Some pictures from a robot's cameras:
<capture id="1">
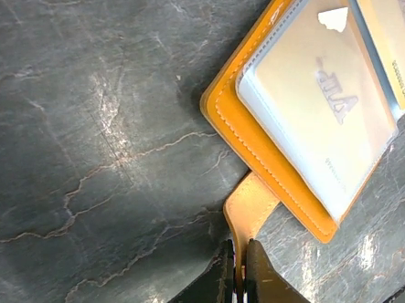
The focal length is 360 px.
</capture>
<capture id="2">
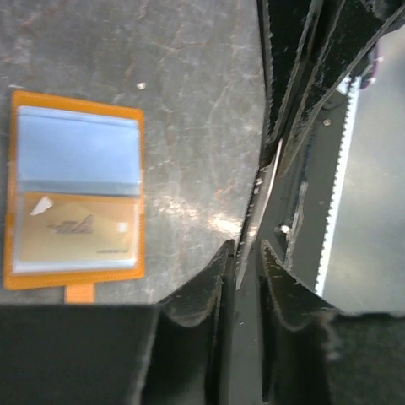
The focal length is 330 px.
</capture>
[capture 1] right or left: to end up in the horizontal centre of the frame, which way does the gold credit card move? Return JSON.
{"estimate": "left"}
